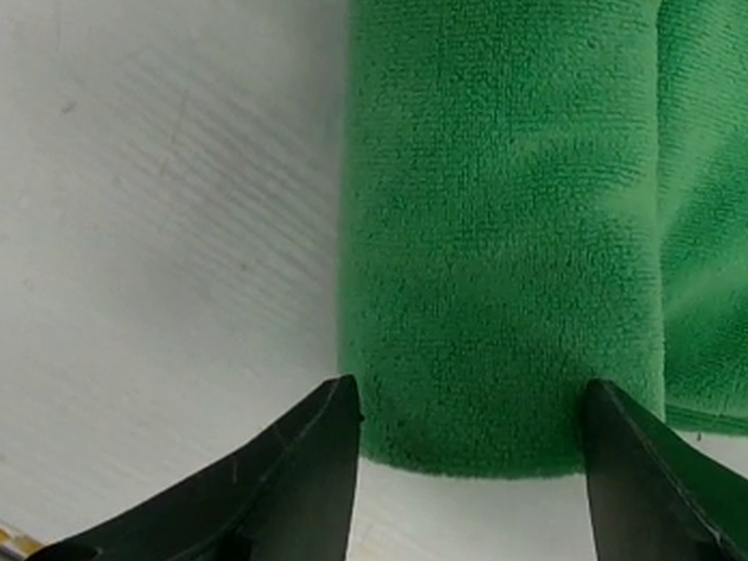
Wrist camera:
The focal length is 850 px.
Which direction and how far sideways to align the fingertips with the green towel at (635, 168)? -> Right: 3.0 centimetres.
Estimate how far from the lens the green towel is. -> 15.3 centimetres.
